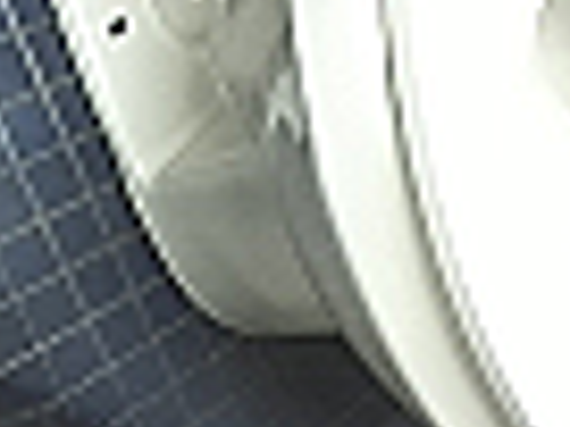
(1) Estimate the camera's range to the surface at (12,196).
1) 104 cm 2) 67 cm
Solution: 2) 67 cm
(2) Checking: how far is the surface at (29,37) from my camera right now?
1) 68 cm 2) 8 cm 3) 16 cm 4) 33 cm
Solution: 1) 68 cm
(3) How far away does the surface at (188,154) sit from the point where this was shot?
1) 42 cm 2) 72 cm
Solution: 2) 72 cm
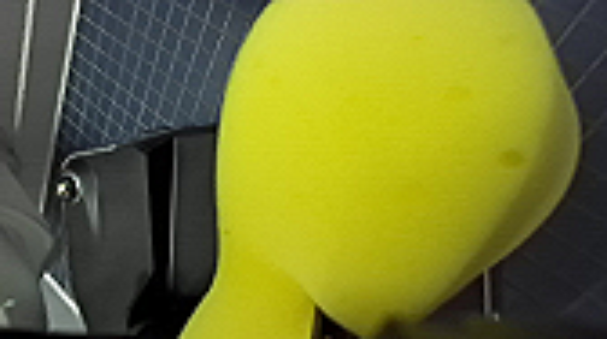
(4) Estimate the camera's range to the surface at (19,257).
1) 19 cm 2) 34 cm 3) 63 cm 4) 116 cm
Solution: 3) 63 cm
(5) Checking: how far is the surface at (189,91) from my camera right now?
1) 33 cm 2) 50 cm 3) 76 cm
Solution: 3) 76 cm
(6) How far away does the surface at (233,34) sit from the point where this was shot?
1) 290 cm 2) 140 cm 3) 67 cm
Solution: 3) 67 cm
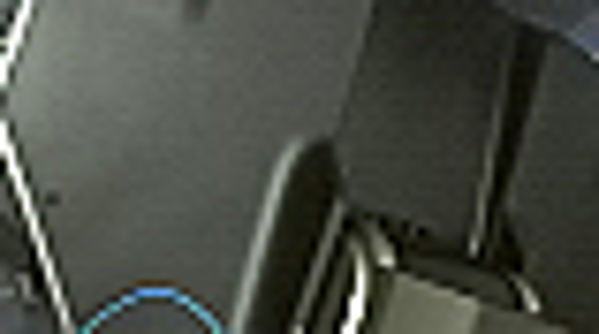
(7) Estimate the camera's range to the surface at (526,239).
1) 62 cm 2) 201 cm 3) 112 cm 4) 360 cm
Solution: 1) 62 cm
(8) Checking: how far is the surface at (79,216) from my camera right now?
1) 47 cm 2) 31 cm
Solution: 1) 47 cm
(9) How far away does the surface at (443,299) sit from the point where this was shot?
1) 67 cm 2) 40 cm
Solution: 2) 40 cm
